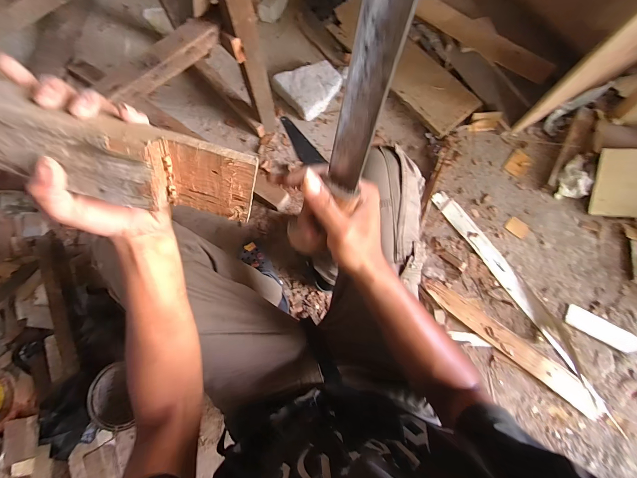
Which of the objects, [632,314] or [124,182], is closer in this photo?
[124,182]

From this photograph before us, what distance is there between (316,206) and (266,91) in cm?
72.6

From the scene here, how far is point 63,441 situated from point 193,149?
0.832 metres

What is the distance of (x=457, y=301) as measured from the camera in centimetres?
85.7

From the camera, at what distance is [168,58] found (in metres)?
0.632

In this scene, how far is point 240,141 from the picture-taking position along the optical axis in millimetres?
992

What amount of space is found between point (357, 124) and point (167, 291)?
0.265m

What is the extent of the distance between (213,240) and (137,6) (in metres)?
1.101

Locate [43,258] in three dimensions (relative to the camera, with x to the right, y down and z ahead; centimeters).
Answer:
(-80.8, 5.9, 82.6)

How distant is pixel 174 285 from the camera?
320 mm

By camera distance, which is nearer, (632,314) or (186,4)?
(186,4)

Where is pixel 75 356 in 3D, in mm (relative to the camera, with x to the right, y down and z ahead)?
(-673, 326, 778)

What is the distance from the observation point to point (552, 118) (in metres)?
0.946

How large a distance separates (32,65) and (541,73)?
1.799 m

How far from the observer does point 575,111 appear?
925mm

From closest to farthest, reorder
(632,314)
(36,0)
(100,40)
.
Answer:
(36,0)
(632,314)
(100,40)

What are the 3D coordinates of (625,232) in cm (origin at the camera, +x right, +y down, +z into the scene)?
(97.3, -1.9, 89.4)

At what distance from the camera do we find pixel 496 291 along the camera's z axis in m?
0.861

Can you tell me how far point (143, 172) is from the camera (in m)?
0.214

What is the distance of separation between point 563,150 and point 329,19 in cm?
96.1

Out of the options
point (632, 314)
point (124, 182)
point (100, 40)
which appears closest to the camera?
point (124, 182)

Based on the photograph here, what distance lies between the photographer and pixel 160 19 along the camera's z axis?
1.133 m

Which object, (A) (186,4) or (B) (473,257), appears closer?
(A) (186,4)
